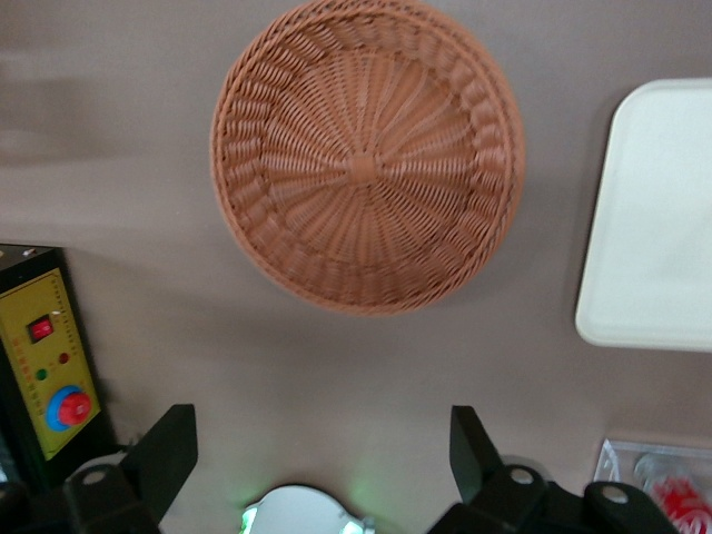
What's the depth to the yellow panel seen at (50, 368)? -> 0.54 meters
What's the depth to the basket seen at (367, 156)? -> 0.43 meters
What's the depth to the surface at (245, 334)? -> 0.56 meters
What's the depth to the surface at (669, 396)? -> 0.50 meters
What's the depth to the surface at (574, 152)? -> 0.41 meters
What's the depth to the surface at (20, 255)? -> 0.52 meters
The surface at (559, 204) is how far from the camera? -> 0.43 meters
